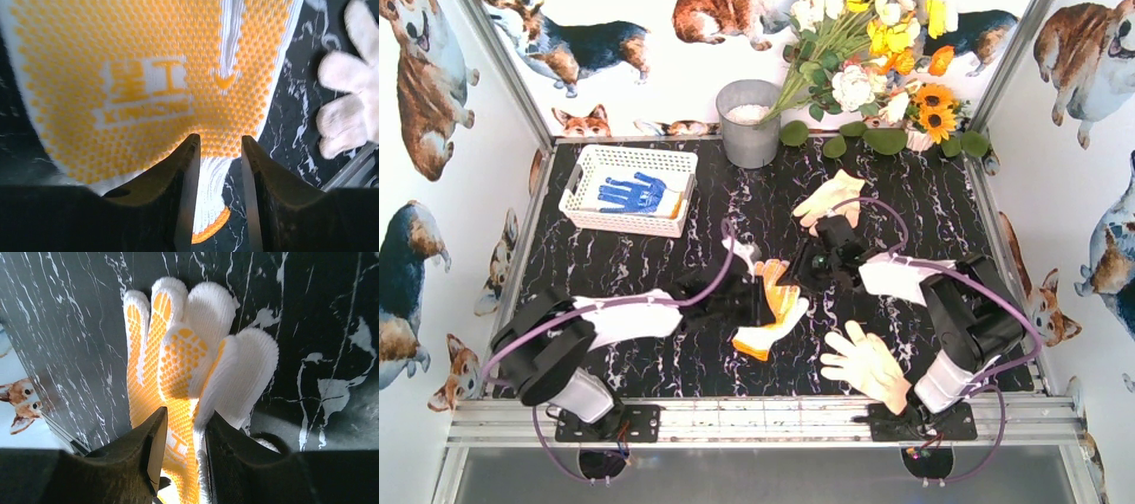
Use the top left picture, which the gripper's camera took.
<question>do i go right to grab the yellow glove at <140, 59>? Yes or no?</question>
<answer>No</answer>
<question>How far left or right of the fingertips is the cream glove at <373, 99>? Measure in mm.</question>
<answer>I'd say 148 millimeters to the right.</answer>
